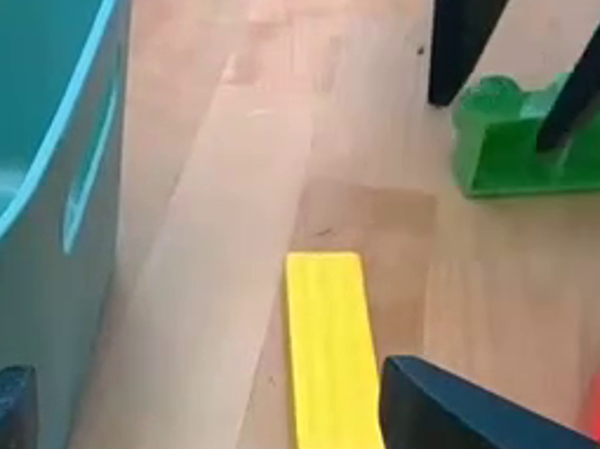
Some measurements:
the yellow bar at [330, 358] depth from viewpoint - 22.6 centimeters
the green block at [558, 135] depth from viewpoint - 26.3 centimeters
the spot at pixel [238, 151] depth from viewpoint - 30.7 centimeters
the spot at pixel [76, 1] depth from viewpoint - 21.4 centimeters
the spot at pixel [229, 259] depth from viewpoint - 26.7 centimeters
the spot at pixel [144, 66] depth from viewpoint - 34.2 centimeters
